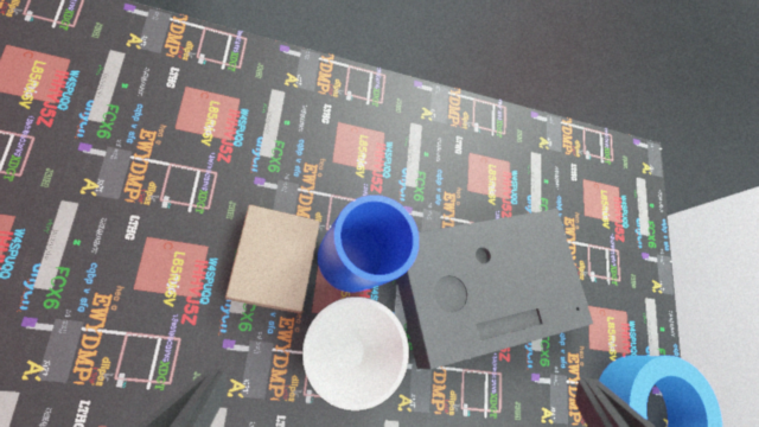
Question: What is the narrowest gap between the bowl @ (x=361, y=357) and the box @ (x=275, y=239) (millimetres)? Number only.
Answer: 21

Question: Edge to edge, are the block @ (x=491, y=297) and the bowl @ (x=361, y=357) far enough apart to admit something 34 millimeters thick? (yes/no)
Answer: no

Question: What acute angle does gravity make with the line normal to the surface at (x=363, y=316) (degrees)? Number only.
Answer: 53

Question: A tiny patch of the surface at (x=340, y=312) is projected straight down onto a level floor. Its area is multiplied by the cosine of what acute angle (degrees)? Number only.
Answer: 53

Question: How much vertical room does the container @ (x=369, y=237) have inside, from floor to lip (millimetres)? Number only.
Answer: 83

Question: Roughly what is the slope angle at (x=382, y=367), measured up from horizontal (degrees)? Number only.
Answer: 53

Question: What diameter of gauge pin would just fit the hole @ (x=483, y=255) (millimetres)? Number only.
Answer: 17

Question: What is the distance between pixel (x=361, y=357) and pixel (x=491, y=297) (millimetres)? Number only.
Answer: 137

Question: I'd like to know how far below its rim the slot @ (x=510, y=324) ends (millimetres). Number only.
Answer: 5

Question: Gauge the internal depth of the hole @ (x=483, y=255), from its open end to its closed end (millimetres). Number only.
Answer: 8

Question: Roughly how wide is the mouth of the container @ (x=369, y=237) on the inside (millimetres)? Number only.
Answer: 61

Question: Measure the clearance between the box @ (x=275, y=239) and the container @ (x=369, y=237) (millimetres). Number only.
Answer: 5

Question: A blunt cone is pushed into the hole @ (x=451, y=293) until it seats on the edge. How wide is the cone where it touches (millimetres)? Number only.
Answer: 35

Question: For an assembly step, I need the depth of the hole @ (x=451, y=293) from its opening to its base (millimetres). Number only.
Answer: 3

